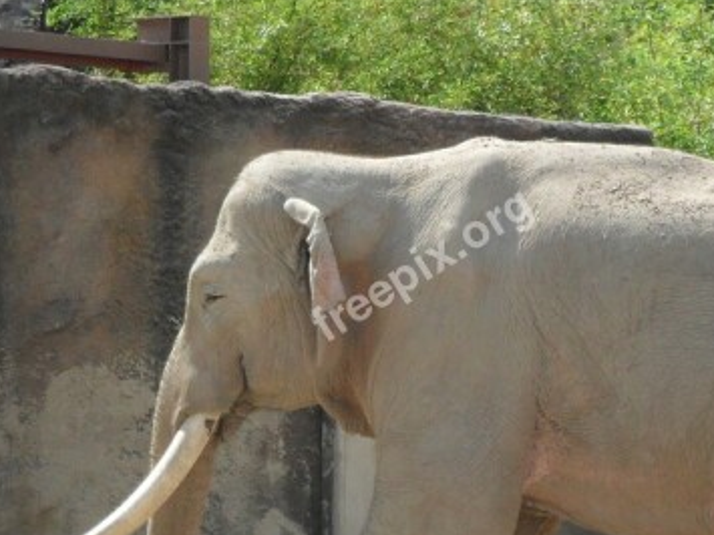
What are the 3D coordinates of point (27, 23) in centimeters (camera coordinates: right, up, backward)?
(-212, 157, -1542)

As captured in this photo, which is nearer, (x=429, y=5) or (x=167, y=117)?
(x=167, y=117)

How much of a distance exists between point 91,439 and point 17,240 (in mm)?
789

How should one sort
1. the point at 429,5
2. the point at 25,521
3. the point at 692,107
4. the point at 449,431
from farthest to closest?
the point at 692,107 > the point at 429,5 > the point at 25,521 > the point at 449,431

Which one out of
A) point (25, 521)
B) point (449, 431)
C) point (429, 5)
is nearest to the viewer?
point (449, 431)

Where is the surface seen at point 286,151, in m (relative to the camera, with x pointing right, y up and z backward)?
(-0.24, 0.40, -8.14)

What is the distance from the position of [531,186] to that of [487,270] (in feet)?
1.09

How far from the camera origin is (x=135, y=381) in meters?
8.92

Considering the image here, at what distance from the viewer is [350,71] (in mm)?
13252

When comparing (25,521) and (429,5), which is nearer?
(25,521)

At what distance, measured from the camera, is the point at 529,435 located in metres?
7.38

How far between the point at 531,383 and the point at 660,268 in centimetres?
54

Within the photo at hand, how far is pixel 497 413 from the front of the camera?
7.32m

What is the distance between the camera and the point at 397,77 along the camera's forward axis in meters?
13.1

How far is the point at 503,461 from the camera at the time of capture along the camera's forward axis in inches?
287

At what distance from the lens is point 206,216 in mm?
9064

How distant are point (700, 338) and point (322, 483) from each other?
2.62 m

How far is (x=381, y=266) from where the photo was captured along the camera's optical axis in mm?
7645

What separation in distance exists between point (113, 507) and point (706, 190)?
2677 millimetres

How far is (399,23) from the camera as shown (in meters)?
13.2

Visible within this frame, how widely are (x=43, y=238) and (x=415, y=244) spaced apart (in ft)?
5.85

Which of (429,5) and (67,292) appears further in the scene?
(429,5)

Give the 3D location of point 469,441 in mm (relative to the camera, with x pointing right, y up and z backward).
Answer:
(346, -535, -7264)
